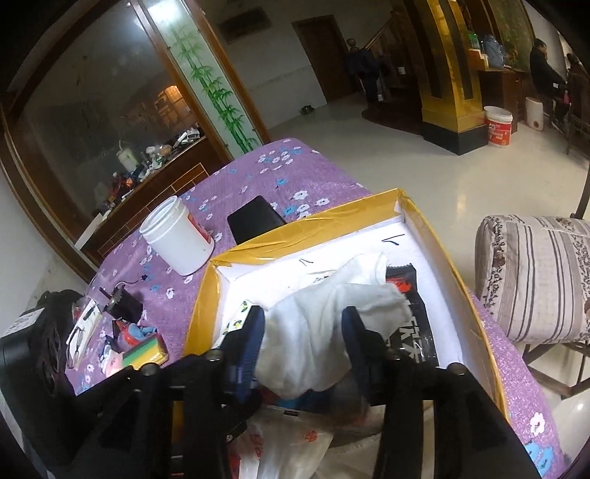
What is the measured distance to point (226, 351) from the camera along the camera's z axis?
0.08m

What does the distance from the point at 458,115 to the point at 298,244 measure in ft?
6.34

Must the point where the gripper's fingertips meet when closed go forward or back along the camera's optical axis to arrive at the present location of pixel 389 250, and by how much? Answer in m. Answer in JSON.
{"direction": "forward", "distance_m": 0.079}

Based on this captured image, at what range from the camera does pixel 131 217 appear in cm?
105.9

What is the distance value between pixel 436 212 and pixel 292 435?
55.38 inches

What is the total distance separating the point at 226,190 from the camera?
527 millimetres

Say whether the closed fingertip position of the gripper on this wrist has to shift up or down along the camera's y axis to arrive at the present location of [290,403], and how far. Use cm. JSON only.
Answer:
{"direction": "down", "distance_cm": 6.5}

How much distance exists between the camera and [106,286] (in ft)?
1.60

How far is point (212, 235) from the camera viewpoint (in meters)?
0.40

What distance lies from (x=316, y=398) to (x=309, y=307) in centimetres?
6.4

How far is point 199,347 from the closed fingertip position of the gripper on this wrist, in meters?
0.13

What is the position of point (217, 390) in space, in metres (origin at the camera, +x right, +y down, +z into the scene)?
(-0.030, 0.048, 0.066)

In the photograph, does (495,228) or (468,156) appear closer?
(495,228)

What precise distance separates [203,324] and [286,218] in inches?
7.39

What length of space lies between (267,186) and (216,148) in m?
0.88

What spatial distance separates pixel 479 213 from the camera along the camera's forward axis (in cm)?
104.1

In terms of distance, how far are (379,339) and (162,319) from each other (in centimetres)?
32.0

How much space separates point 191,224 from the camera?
316mm

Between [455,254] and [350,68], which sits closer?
[455,254]

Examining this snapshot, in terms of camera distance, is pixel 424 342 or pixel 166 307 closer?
pixel 424 342

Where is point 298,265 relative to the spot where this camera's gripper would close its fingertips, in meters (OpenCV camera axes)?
(-0.004, -0.024, 0.117)

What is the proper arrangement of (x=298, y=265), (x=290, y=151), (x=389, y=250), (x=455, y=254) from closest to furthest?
(x=389, y=250)
(x=298, y=265)
(x=290, y=151)
(x=455, y=254)

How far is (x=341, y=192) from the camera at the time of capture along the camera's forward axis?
31.3cm

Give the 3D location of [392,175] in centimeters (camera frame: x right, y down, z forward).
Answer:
(70.7, -60.6, 158.0)

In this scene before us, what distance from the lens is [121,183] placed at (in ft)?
3.29

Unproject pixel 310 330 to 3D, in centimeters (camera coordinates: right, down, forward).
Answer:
(0.5, 4.2, 12.1)

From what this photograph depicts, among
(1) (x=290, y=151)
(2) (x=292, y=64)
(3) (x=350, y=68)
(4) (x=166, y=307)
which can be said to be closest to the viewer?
(4) (x=166, y=307)
